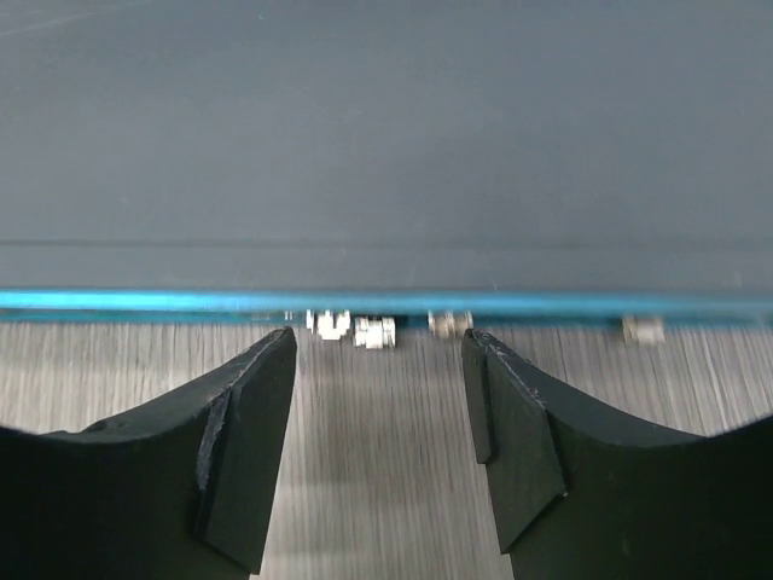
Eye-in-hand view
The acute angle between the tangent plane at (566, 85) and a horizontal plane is 1 degree.
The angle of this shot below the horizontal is 76 degrees.
